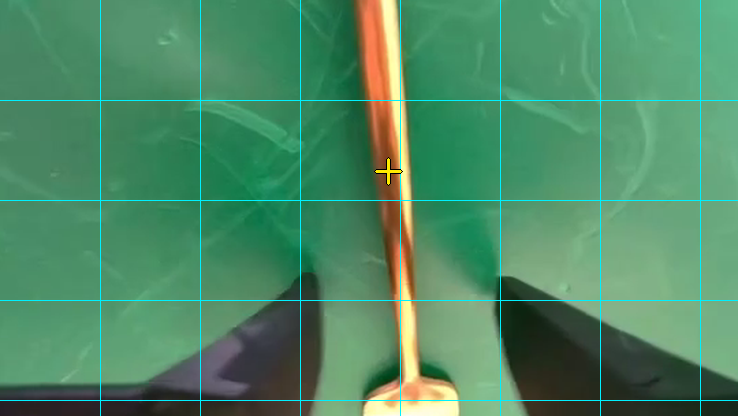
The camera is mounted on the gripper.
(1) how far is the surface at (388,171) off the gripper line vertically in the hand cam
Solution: up 3 cm
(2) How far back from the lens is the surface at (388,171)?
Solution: about 9 cm
